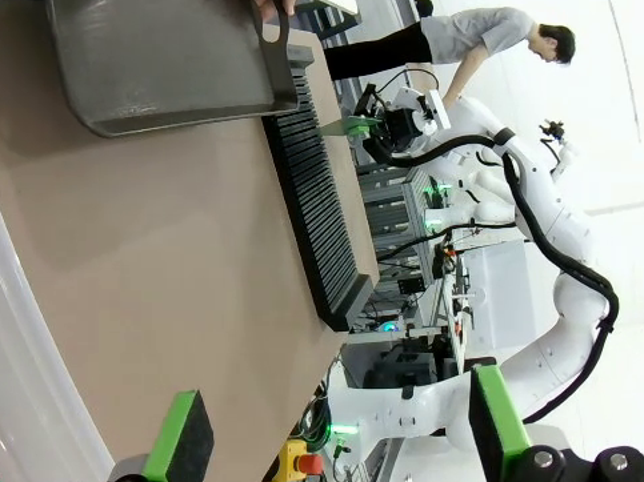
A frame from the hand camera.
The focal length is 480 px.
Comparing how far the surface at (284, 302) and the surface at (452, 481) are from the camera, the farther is the surface at (452, 481).
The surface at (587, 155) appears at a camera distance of 382 cm.
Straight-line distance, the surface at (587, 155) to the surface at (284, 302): 404 cm.
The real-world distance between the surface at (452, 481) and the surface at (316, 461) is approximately 272 cm.
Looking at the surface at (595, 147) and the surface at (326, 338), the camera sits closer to the surface at (326, 338).
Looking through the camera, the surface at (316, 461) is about 81 cm away.
